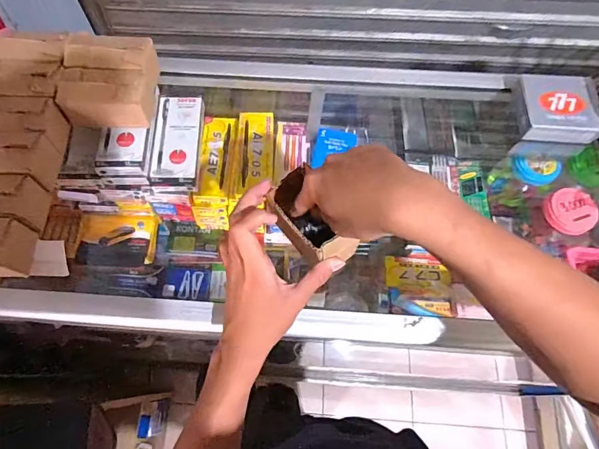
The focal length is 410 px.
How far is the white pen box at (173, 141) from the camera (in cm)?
61.9
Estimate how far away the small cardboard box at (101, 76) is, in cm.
51.5
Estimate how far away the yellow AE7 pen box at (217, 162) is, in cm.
66.4
